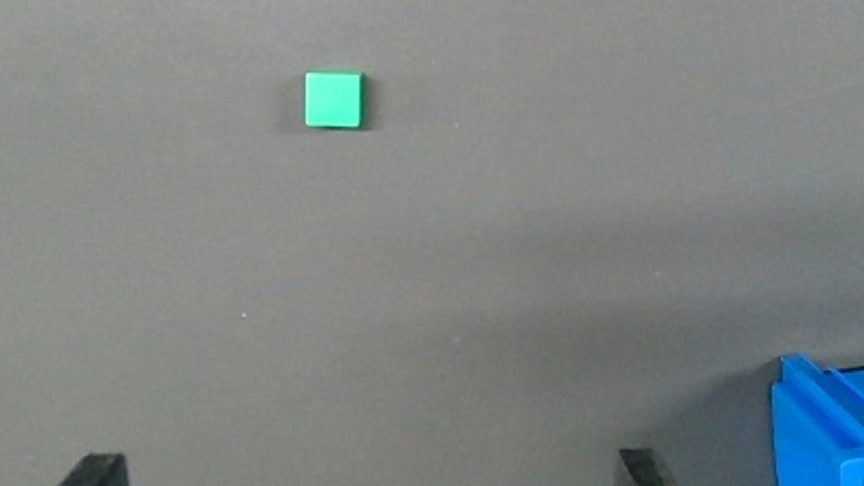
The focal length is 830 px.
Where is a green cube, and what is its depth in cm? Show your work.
Position in the image: (332, 103)
Edges: (306, 99), (362, 99)
Apparent size = 362 − 306 = 56 px
Real size ≈ 3.8 cm
Depth = focal length × real size ÷ apparent size = 830 × 3.8 ÷ 56 = 56.3 cm
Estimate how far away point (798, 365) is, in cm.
61.4
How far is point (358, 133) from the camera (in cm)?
59.4
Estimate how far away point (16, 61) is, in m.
0.58
